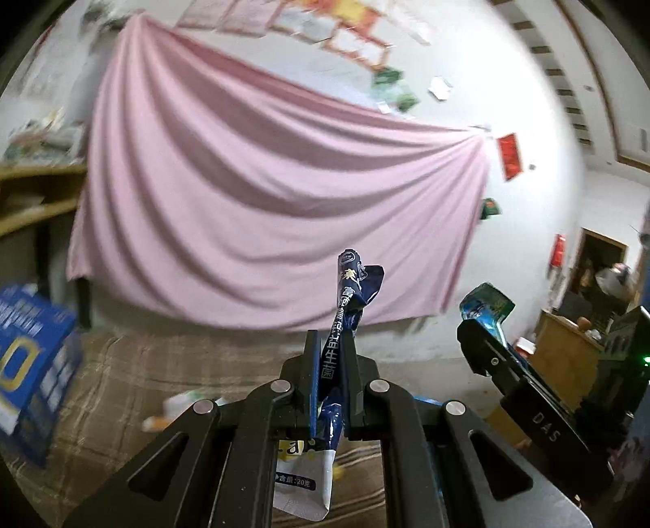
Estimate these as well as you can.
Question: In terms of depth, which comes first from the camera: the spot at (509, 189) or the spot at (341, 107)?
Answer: The spot at (341, 107)

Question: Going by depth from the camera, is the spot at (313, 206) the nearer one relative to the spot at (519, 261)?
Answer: Yes

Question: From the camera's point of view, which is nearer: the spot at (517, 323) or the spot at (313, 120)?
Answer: The spot at (313, 120)

